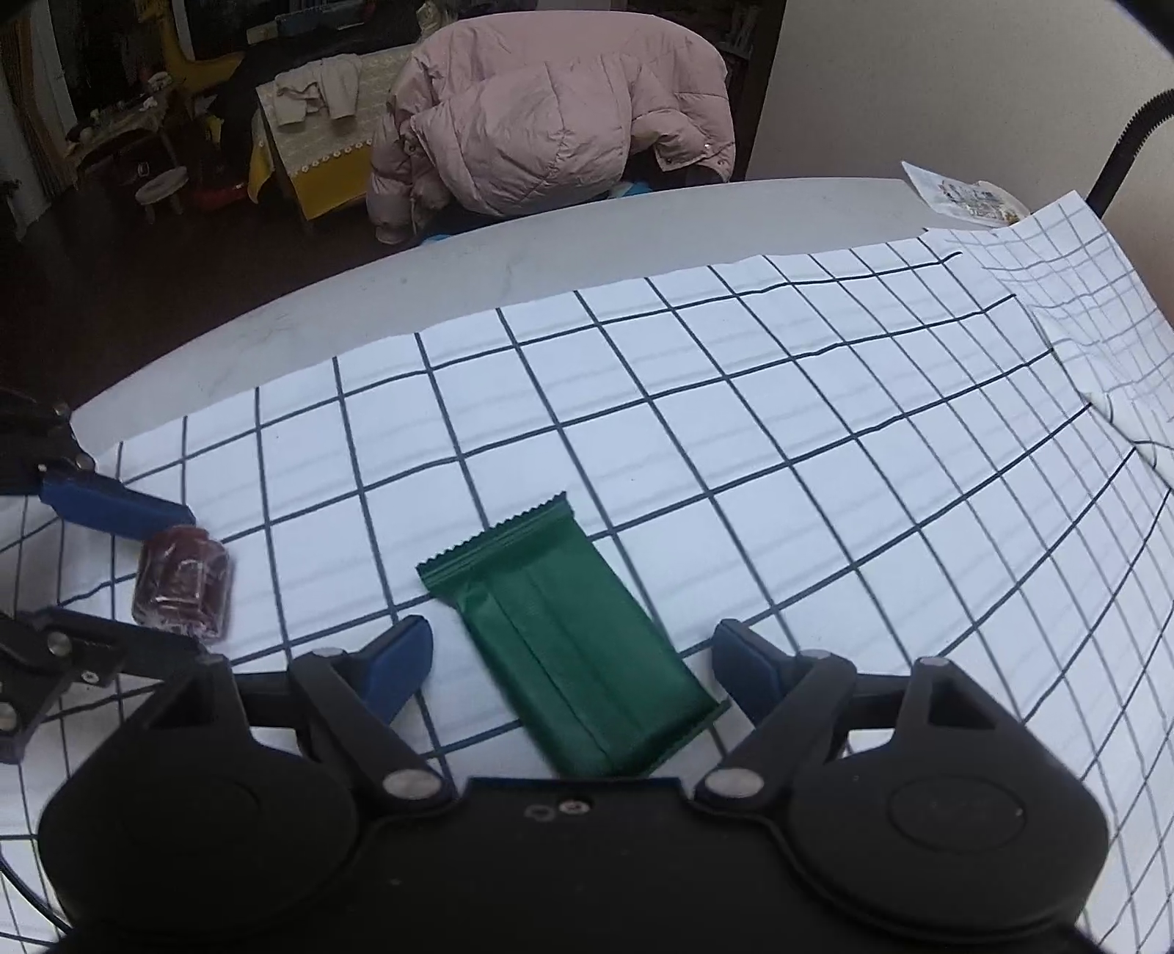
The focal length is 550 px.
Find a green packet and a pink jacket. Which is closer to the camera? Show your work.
Green packet: pixel (596, 684), depth ≈ 15.0 cm
Pink jacket: pixel (511, 114), depth ≈ 59.8 cm
Compare the depths: 15.0 < 59.8
Closer to the camera: green packet
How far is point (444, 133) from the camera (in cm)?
63.7
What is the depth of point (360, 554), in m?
0.177
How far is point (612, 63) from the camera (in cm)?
60.8
